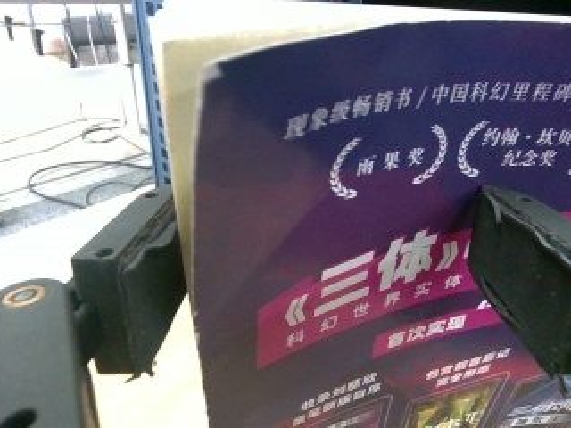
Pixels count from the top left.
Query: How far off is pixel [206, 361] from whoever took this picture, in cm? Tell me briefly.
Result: Maybe 10.3 centimeters.
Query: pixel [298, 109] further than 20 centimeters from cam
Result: No
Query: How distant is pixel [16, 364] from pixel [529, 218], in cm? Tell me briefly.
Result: Close to 9.3 centimeters.
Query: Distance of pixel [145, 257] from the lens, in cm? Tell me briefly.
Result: 7.7 centimeters, roughly.
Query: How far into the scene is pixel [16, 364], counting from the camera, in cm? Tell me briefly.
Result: Roughly 5.5 centimeters.
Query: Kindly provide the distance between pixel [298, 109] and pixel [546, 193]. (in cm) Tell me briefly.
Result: Around 8.7 centimeters, point to point.
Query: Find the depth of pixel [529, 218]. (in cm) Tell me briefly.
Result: It's roughly 7.8 centimeters from the lens.
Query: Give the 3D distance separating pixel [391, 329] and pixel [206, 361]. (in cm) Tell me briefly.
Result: My estimate is 6.1 centimeters.
